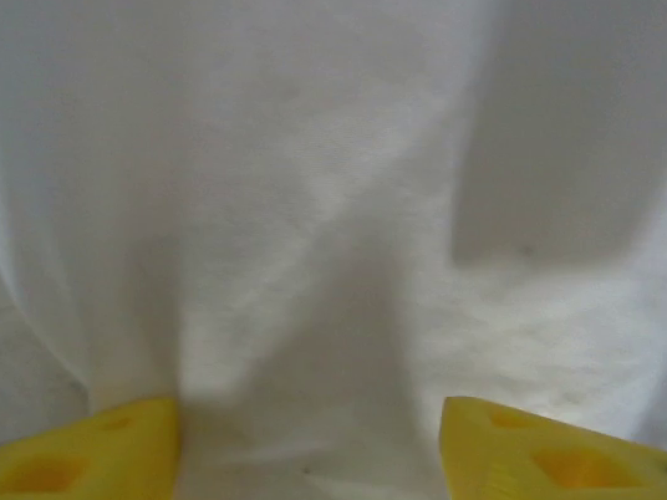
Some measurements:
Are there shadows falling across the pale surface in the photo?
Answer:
Yes, there are.
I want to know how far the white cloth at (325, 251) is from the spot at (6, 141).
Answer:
About 6.4 cm.
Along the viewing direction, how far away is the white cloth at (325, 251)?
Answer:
The depth is 10.3 cm.
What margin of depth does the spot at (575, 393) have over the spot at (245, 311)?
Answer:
Around 2.3 cm deeper.
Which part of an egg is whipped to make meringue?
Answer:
The egg white
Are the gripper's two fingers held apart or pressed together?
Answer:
The two fingers are held apart.
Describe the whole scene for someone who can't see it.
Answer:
A pale, slightly wrinkled surface that looks like cloth or paper fills nearly all of the view, with soft grey shadows across it. Two yellow gripper fingers with openings in them poke in from the lower left and lower right corners. The picture is rather blurry, and no separate object stands out between the fingers.
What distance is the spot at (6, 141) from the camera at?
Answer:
About 8.6 cm.
